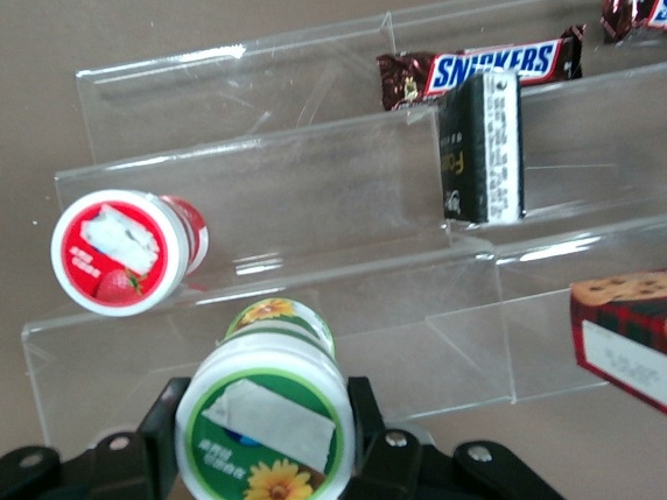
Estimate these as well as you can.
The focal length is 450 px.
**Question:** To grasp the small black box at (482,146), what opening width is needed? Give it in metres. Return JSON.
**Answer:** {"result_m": 0.046}

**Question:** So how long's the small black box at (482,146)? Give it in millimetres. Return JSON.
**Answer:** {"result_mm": 73}

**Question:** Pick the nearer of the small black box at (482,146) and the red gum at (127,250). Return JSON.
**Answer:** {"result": "red gum"}

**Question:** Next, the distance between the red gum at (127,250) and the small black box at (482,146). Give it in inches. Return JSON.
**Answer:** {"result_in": 6.8}

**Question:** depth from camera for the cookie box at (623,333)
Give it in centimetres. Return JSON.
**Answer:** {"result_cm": 17.8}

